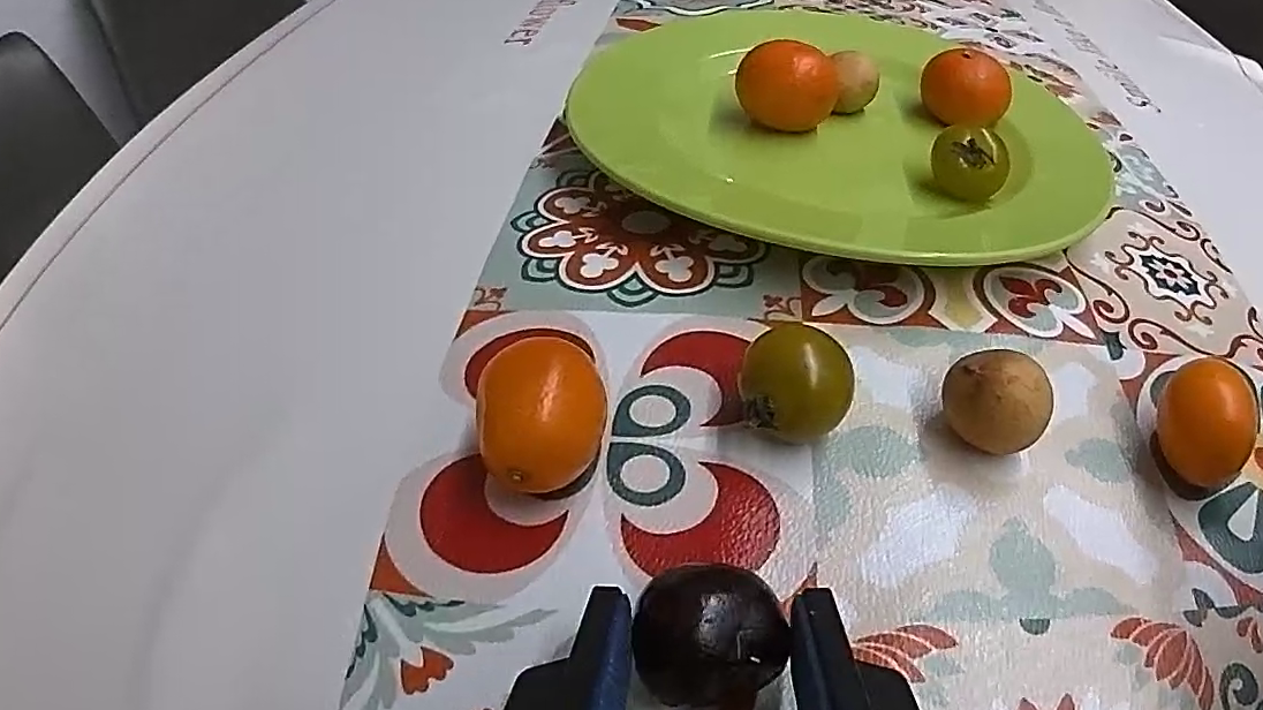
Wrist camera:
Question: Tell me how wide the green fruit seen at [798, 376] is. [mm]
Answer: 27 mm

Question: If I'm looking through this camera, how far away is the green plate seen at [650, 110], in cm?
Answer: 26.1 cm

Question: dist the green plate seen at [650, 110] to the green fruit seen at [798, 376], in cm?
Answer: 16.0 cm

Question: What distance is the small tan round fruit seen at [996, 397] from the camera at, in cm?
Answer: 15.8 cm

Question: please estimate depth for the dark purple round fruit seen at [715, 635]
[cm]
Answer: 11.7 cm

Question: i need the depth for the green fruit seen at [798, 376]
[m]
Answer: 0.159 m

